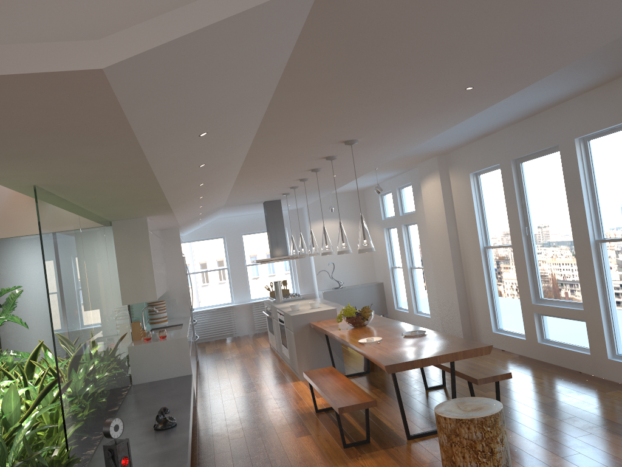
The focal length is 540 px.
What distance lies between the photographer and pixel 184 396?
5302 millimetres

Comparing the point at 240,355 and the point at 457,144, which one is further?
the point at 240,355

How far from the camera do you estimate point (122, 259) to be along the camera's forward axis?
245 inches

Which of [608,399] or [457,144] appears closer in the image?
[608,399]

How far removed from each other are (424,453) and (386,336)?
130 cm

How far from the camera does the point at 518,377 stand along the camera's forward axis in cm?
563

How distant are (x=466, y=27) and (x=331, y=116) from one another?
1.44 meters

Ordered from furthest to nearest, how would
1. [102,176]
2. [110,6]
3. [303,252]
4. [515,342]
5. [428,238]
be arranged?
[428,238], [303,252], [515,342], [102,176], [110,6]

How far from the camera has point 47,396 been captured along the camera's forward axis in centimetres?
415

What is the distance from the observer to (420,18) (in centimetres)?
225

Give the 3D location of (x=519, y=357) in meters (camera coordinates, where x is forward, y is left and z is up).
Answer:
(6.47, -2.50, -1.48)

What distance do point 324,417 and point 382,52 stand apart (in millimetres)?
3730

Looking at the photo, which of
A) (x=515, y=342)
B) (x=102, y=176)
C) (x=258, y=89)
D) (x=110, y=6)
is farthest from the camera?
(x=515, y=342)

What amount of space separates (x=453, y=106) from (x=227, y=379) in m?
5.08

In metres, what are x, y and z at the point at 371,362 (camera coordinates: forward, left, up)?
(6.79, -0.76, -1.63)

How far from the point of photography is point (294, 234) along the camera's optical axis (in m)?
11.7

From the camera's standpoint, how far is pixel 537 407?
15.4 feet

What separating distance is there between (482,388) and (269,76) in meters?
4.12

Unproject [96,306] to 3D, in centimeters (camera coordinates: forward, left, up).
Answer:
(475, 189, -64)

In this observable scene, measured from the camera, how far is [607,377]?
204 inches

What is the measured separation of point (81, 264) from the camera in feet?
14.4

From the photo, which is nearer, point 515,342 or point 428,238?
point 515,342

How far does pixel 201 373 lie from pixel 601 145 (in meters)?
6.11
